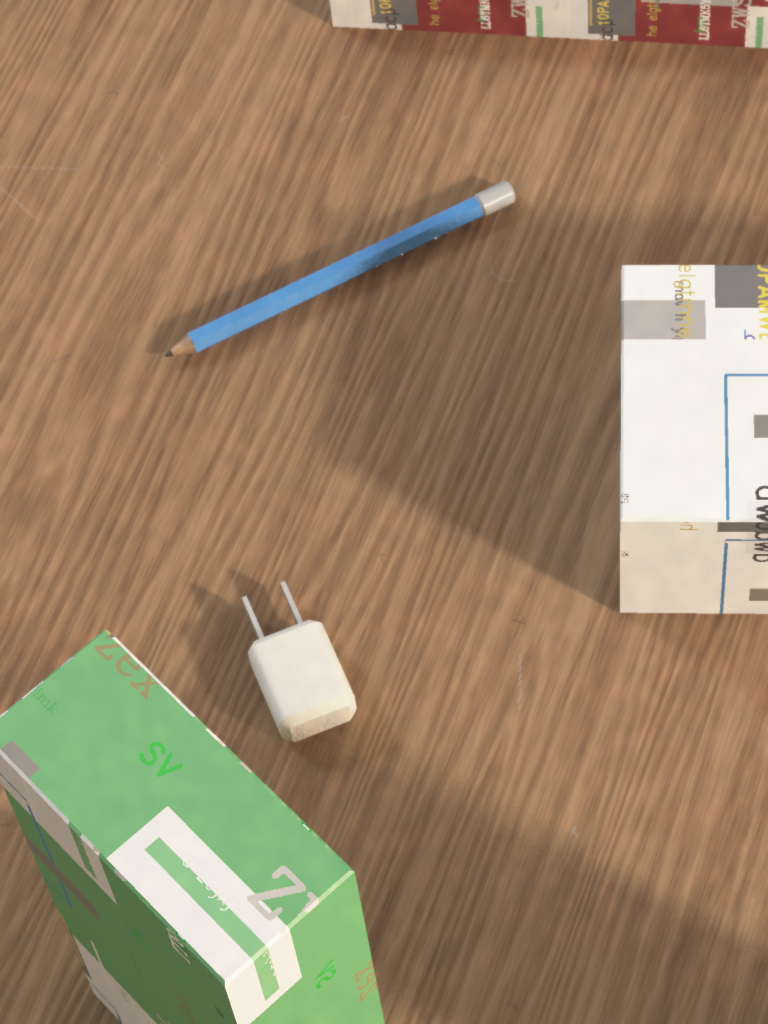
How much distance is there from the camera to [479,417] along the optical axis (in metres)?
0.914

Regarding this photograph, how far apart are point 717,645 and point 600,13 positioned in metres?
0.239

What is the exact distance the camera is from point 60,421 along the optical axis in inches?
36.38

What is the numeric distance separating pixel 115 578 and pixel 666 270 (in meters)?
0.197

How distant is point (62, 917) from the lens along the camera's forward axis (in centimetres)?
76.9

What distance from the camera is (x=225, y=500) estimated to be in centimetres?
90.5

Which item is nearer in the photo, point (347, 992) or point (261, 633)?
point (347, 992)

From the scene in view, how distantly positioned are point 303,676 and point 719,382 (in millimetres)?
152

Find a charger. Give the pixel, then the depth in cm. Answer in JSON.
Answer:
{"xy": [300, 676], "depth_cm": 85.4}

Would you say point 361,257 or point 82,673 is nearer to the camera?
point 82,673

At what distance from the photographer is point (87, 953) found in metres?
0.777

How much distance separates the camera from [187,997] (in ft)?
2.262

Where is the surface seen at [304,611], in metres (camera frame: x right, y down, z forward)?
(-0.025, 0.031, 0.883)

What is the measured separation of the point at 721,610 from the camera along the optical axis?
870 millimetres

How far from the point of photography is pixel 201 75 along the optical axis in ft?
3.255

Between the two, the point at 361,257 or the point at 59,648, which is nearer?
the point at 59,648

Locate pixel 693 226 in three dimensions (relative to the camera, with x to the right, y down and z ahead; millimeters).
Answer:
(103, -95, 946)

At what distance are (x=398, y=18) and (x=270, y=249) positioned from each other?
0.334 feet
